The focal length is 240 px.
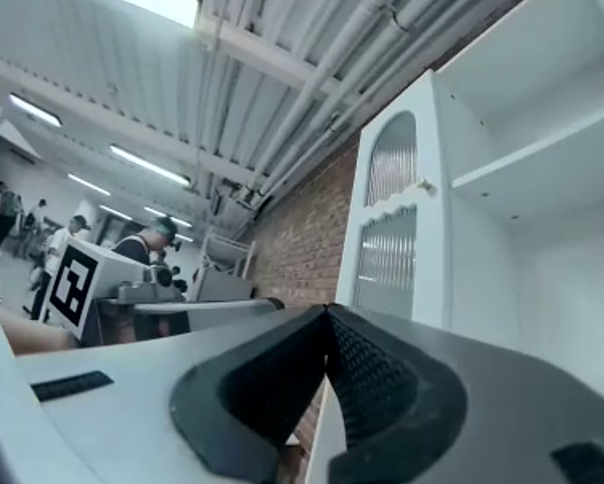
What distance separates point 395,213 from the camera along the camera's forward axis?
1.507ft

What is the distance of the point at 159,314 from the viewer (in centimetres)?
17.0

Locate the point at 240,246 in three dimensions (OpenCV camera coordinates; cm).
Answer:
(-80.8, 7.7, 321.8)

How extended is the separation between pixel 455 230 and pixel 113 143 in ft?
12.79

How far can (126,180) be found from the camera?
4131 millimetres

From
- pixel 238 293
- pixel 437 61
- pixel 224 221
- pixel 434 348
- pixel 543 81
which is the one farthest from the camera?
pixel 224 221

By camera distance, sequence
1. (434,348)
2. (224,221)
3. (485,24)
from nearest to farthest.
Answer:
1. (434,348)
2. (485,24)
3. (224,221)

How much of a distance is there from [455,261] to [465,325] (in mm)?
95

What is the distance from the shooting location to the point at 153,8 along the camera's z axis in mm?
851

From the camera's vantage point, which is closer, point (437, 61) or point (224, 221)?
point (437, 61)

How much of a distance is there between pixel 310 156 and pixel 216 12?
131.5cm

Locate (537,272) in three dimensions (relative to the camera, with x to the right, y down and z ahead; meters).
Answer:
(0.447, 0.088, 0.356)

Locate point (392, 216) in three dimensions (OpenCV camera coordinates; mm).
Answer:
(185, -48, 475)

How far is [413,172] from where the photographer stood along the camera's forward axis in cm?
43.4

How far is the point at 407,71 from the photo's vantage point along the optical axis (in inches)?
39.01

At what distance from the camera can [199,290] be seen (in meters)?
2.33

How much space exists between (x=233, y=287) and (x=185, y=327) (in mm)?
2429

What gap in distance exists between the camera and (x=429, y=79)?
416 millimetres

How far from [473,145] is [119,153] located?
12.517 feet

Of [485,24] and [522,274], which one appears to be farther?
[485,24]

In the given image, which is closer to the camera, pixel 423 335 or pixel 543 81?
pixel 423 335

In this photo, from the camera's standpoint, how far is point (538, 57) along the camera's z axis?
274 millimetres

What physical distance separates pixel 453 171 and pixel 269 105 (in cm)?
203.0
